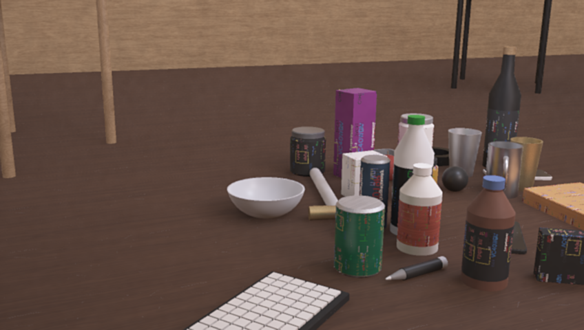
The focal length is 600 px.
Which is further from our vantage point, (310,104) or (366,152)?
(310,104)

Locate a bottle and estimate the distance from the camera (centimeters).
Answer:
(488, 238), 85.8 centimeters

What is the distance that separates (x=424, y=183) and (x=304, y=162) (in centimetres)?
48.2

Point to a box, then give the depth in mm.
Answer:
[353, 124], 1370 mm

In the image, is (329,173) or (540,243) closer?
(540,243)

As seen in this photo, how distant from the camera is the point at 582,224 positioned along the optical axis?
1.118m

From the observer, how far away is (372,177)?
3.511 ft

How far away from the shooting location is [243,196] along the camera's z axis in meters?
1.222

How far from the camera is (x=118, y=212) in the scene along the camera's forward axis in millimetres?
1185

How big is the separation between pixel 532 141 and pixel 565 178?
0.166 m

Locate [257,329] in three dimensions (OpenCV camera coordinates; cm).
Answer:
(-4.2, 20.1, 73.8)

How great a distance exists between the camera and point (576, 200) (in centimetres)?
119.0

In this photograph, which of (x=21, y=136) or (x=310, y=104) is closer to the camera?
(x=21, y=136)

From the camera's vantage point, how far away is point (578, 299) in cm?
85.7

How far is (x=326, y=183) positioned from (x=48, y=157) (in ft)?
2.528

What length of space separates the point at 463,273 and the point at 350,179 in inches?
16.13

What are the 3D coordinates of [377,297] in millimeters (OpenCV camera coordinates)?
(121, 188, 858)

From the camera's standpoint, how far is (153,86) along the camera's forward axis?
2.899 metres

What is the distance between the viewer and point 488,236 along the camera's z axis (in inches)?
33.77
